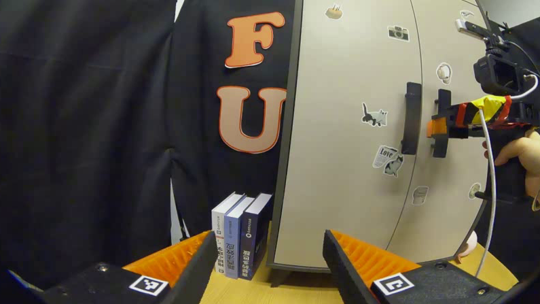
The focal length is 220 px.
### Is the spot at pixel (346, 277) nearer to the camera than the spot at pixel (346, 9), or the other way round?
the spot at pixel (346, 277)

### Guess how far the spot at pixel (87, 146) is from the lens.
22.2 inches

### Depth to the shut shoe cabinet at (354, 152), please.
15.2 inches

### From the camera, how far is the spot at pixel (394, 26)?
12.7 inches

